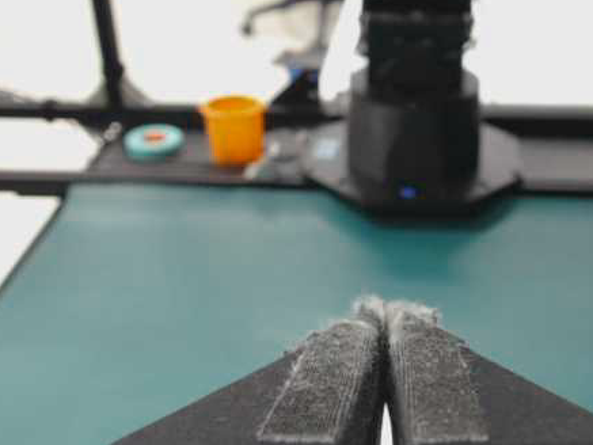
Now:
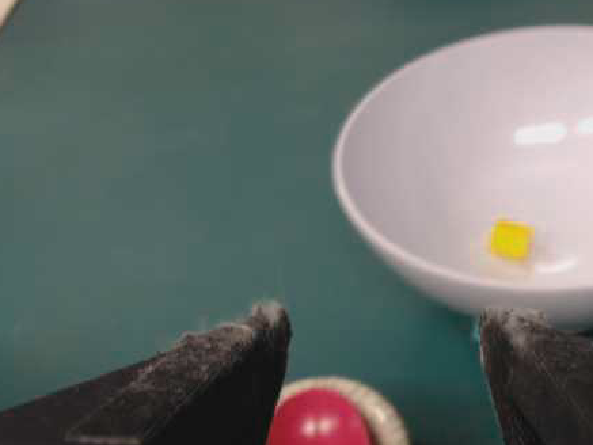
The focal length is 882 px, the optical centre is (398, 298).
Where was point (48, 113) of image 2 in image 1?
[44, 363]
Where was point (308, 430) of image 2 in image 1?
out of view
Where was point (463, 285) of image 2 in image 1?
out of view
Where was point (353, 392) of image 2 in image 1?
out of view
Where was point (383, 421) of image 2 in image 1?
out of view
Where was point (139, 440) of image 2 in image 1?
on the gripper
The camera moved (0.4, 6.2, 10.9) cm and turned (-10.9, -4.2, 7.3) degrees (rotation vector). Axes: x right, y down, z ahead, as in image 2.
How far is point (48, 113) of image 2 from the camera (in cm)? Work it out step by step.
Match in image 1: (44, 363)
Lens distortion: small
Without the rotation = (44, 363) rotated by (10.9, 4.2, -7.3) degrees = (117, 235)
Parallax in y = 235 − 113 = 122 px
Pixels from centre = 235 − 298 = -63 px
Depth = (focal length × move down − pixels from centre × move ahead) / parallax = (882 × 6.2 − (-63) × 10.9) / 122 = (5468.4 − (-686.7)) / 122 = 6155.1 / 122 = 50.5 cm
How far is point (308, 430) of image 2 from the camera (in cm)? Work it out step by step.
Match in image 1: out of view, so can't triangulate
Depth by eye ≈ 28.5 cm
